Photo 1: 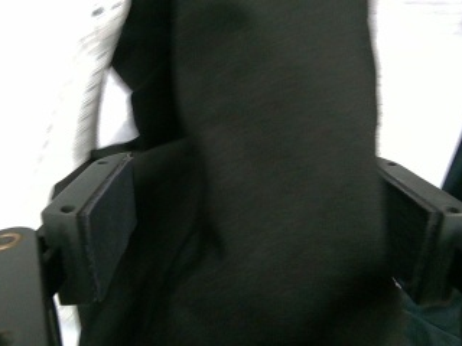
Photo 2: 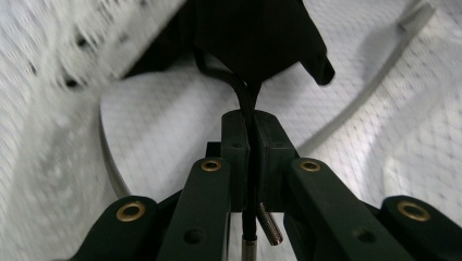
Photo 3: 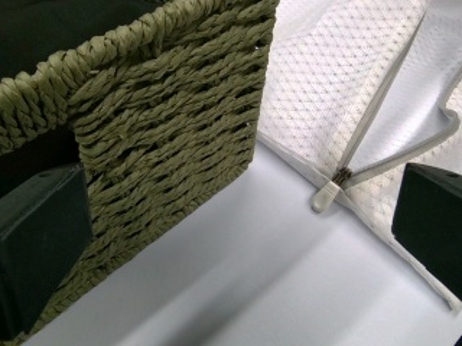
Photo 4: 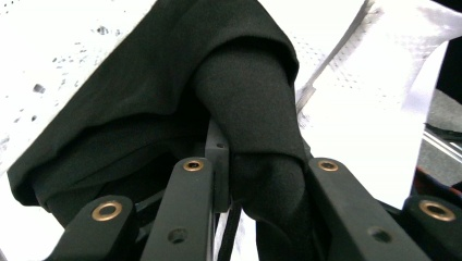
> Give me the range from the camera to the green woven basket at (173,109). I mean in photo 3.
11.7cm
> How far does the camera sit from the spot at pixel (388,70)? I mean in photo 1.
20.5cm
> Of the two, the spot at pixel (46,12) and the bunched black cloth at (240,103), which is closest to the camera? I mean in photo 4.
The bunched black cloth at (240,103)
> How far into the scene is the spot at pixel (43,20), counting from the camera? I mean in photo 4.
18.0cm
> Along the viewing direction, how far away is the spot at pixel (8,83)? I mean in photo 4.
15.4cm
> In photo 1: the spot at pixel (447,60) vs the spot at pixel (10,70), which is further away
The spot at pixel (447,60)
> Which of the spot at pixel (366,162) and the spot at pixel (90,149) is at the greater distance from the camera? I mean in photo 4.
The spot at pixel (366,162)
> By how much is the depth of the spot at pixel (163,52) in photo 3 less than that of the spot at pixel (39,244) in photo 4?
2.2cm
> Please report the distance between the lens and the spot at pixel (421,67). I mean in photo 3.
26.9cm
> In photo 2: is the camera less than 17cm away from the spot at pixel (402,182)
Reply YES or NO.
YES
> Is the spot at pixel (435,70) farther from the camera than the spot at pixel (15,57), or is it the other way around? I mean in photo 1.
The spot at pixel (435,70)
